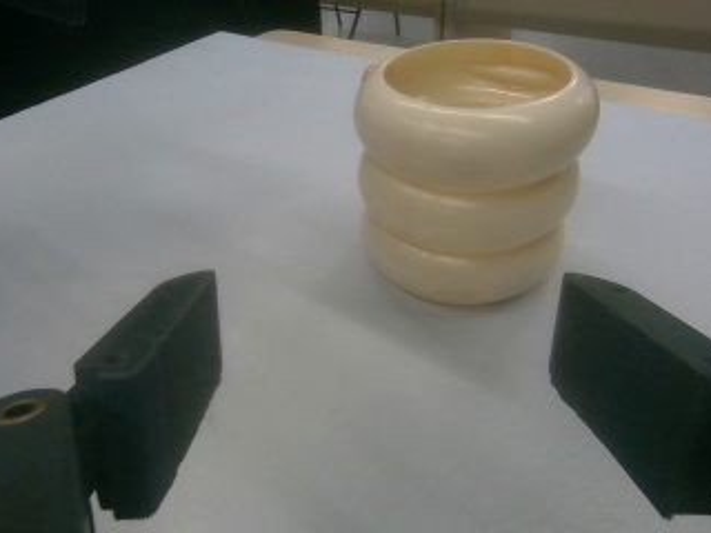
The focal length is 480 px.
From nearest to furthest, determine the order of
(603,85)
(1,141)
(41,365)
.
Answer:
(41,365) → (1,141) → (603,85)

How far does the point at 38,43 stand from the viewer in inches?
29.81

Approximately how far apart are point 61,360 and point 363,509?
16.2 centimetres

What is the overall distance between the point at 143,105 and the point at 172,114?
0.040m

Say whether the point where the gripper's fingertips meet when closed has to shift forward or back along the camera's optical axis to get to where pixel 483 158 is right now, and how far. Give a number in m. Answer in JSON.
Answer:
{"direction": "forward", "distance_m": 0.070}

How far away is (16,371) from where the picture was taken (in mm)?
225

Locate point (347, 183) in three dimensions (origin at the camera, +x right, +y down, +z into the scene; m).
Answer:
(-0.006, -0.057, 0.333)

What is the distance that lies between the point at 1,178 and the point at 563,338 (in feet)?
1.387

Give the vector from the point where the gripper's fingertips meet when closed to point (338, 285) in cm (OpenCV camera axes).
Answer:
(-1.4, 0.2, 14.5)

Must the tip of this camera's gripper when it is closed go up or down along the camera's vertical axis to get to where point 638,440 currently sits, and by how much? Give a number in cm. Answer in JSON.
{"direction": "down", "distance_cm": 1.8}

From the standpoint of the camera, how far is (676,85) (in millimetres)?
1991

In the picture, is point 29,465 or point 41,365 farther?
point 41,365

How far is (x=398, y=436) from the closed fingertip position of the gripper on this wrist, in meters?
0.100

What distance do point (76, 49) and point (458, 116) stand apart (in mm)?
877

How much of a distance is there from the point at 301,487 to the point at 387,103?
15.2 cm

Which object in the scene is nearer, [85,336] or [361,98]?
[361,98]

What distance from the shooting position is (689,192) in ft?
0.991

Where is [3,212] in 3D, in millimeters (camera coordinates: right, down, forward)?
(-247, -38, 328)

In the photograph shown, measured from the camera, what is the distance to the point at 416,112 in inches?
7.31

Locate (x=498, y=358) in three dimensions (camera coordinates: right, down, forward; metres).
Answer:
(0.064, 0.041, 0.218)

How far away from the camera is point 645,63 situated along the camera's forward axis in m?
2.121

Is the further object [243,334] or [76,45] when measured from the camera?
[76,45]

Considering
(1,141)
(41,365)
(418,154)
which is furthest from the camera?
(1,141)

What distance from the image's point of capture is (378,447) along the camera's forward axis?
18.9 cm

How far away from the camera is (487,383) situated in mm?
208

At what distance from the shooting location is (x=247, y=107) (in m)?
0.434

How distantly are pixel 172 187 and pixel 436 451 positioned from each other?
10.16 inches
